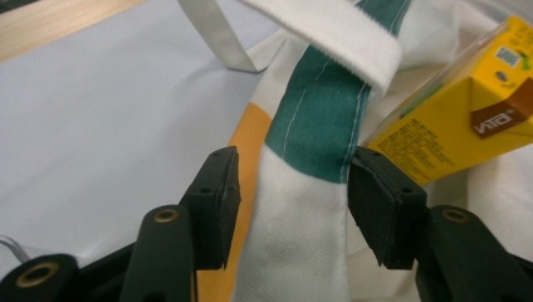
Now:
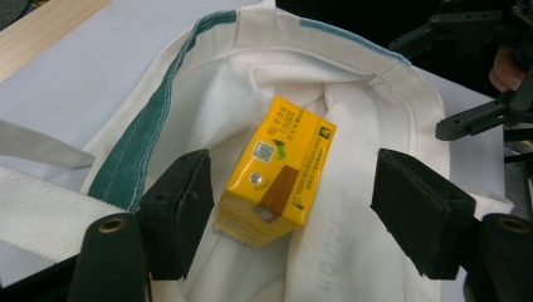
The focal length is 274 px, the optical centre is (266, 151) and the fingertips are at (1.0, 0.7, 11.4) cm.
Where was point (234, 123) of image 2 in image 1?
[423, 53]
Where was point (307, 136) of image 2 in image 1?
out of view
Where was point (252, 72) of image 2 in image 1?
[456, 7]
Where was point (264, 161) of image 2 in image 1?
[509, 65]
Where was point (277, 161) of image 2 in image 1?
[521, 70]
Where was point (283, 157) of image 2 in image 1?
[527, 69]
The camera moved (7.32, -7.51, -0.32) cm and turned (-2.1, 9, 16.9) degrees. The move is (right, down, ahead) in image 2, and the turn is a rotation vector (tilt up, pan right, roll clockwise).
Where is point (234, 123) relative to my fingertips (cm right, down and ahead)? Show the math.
Same point in image 1: (423, 53)
Lens distortion: small
Without the rotation = (423, 53) rotated by (2.1, -9, -16.9) degrees = (339, 15)
Shift in y = 15 − 123 = -108 px
Pixels from centre = 15 − 151 = -136 px
Depth = (focal length × move down − pixels from centre × move ahead) / shift = (274 × (-7.51) − (-136) × (-0.32)) / (-108) = (-2057.74 − 43.52) / (-108) = -2101.26 / (-108) = 19.5 cm
Right of the camera = (x − centre x) × depth / focal length = (234 − 266) × 19.5 / 274 = -2.3 cm
Down from the camera = (y − centre y) × depth / focal length = (123 − 151) × 19.5 / 274 = -2.0 cm
Offset = (right, down, depth) − fingertips = (-2.3, -2.0, 19.5) − (1.0, 0.7, 11.4) = (-3.3, -2.7, 8.1) cm
Would the fingertips close on that exact spot? no
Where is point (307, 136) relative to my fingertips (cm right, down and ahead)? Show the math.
Same point in image 1: out of view, so can't triangulate
Depth by eye ≈ 15.0 cm
Right of the camera = (x − centre x) × depth / focal length = (307 − 266) × 15.0 / 274 = 2.2 cm
Down from the camera = (y − centre y) × depth / focal length = (136 − 151) × 15.0 / 274 = -0.8 cm
Offset = (right, down, depth) − fingertips = (2.2, -0.8, 15.0) − (1.0, 0.7, 11.4) = (1.2, -1.5, 3.6) cm
Would the fingertips close on that exact spot? no
